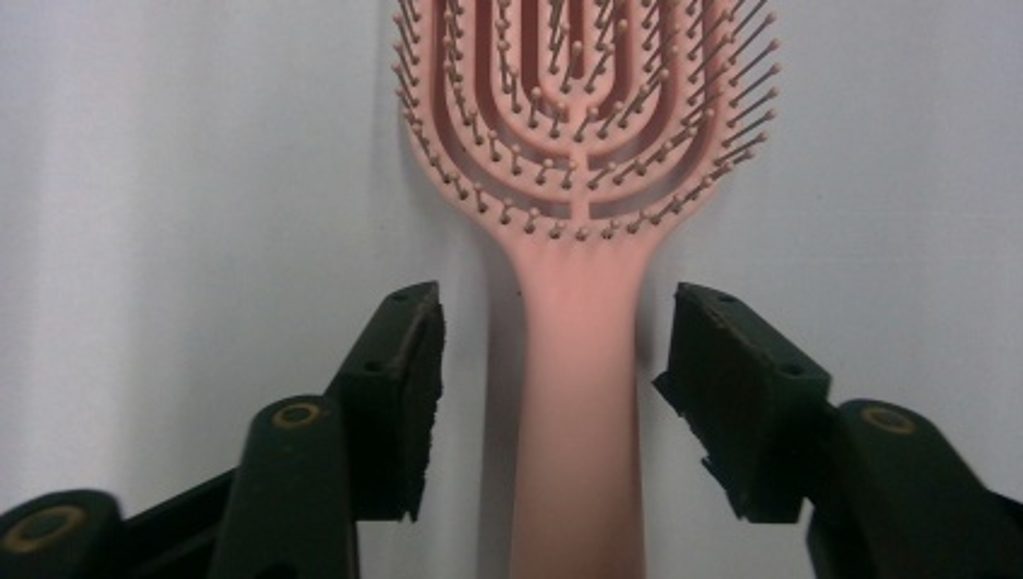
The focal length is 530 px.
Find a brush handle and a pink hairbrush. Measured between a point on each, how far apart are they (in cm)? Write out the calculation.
Brush handle: at (577, 529), depth ≈ 8.0 cm
Pink hairbrush: at (585, 109), depth ≈ 9.1 cm
Offset across the image ≈ 6.8 cm
Depth offset = 9.1 - 8.0 = 1.1 cm
Straight-line distance = √(offset across the image² + depth offset²) = √(6.8² + 1.1²) = 6.9 cm
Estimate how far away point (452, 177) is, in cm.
9.1
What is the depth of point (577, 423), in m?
0.082
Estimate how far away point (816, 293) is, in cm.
11.8
